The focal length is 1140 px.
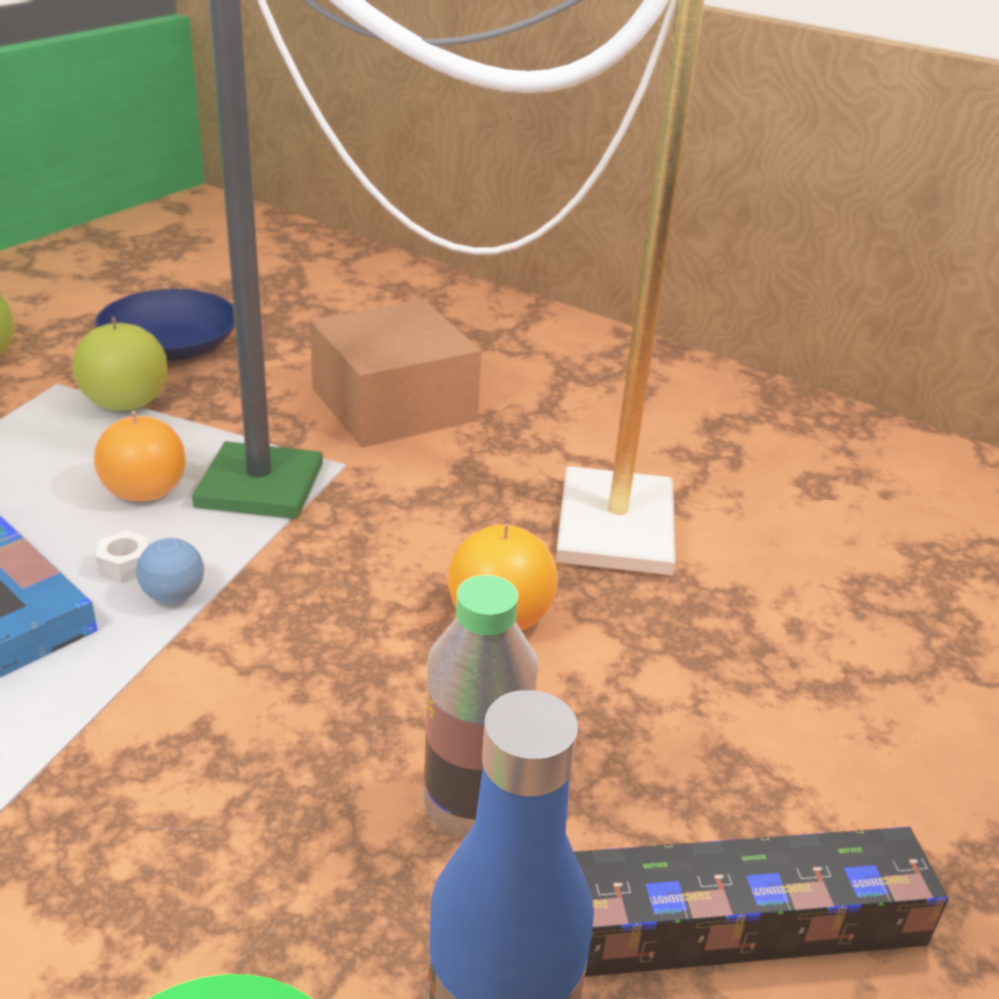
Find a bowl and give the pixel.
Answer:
(175,319)

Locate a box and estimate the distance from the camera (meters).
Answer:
(394, 371), 0.902 meters

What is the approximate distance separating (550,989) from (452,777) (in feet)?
0.64

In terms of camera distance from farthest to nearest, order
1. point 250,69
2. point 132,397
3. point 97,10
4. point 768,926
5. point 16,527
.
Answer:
point 97,10 → point 250,69 → point 132,397 → point 16,527 → point 768,926

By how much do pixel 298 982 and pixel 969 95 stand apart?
2.566 feet

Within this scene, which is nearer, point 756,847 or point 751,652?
point 756,847

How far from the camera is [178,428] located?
0.93m

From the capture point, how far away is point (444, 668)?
56.0 cm

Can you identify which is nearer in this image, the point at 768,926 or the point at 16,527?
the point at 768,926

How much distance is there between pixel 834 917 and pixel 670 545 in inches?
12.41

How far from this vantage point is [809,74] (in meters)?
0.94

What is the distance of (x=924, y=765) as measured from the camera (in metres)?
0.67

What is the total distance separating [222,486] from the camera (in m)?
0.84

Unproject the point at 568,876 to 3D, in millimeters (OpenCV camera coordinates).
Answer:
(24, 130, 393)

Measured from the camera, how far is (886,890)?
55.1 centimetres

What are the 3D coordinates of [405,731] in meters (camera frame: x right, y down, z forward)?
(-0.056, 0.137, 0.671)

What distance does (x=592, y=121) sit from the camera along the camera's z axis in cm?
106.8

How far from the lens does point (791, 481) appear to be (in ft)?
3.03

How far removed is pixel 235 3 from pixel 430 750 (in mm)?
444
